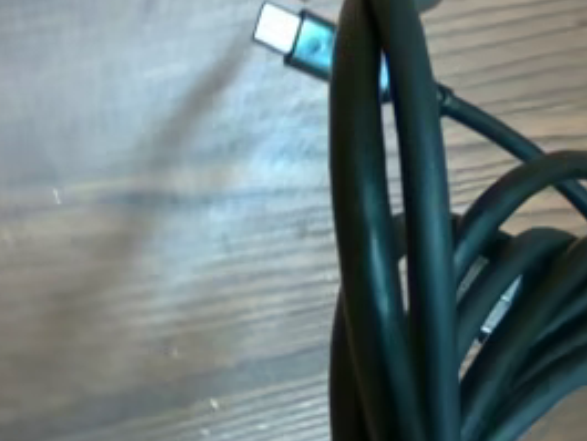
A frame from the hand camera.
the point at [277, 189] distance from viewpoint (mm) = 270
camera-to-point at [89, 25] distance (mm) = 261
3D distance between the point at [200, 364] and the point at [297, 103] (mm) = 101
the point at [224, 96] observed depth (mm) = 269
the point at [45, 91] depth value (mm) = 257
